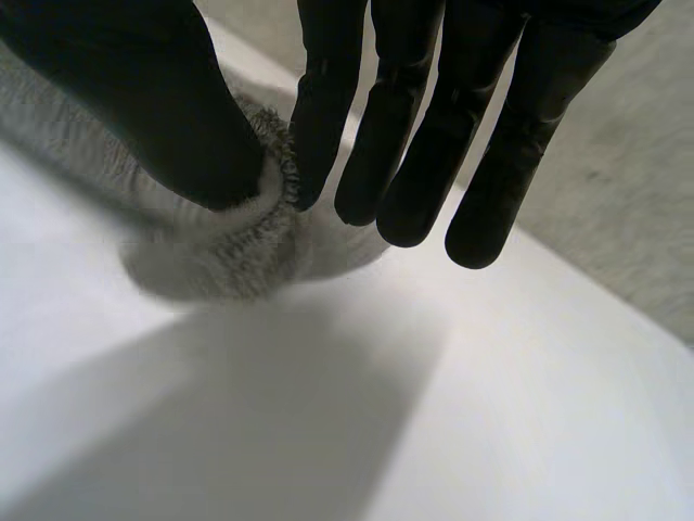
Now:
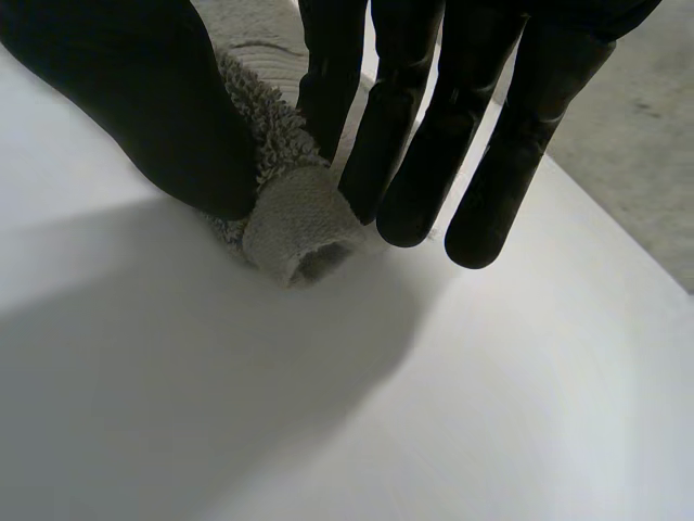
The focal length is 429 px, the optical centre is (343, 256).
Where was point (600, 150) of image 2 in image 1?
[563, 216]
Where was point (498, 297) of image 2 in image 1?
[511, 394]
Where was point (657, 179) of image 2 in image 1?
[621, 237]
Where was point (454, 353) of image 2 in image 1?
[485, 470]
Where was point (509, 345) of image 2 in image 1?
[534, 445]
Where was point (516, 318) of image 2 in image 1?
[533, 412]
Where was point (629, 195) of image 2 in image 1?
[599, 254]
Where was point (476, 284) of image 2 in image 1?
[487, 385]
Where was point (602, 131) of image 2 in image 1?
[562, 199]
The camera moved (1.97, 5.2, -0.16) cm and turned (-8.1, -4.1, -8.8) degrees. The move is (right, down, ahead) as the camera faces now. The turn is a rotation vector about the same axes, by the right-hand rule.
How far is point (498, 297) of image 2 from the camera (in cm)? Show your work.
Match in image 1: (511, 394)
Lens distortion: small
Without the rotation = (511, 394) rotated by (8.1, 4.1, 8.8) degrees = (521, 359)
Disparity in y = 359 − 297 = 62 px
Pixels from centre = 359 − 256 = 103 px
Depth = (focal length × move down − pixels from centre × move ahead) ÷ disparity = (429 × 5.2 − 103 × (-0.16)) ÷ 62 = (2230.8 − (-16.48)) ÷ 62 = 2247.28 ÷ 62 = 36.2 cm
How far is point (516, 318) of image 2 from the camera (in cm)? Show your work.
Match in image 1: (533, 412)
Lens distortion: small
Without the rotation = (533, 412) rotated by (8.1, 4.1, 8.8) degrees = (540, 379)
Disparity in y = 379 − 318 = 61 px
Pixels from centre = 379 − 256 = 123 px
Depth = (focal length × move down − pixels from centre × move ahead) ÷ disparity = (429 × 5.2 − 123 × (-0.16)) ÷ 61 = (2230.8 − (-19.68)) ÷ 61 = 2250.48 ÷ 61 = 36.9 cm
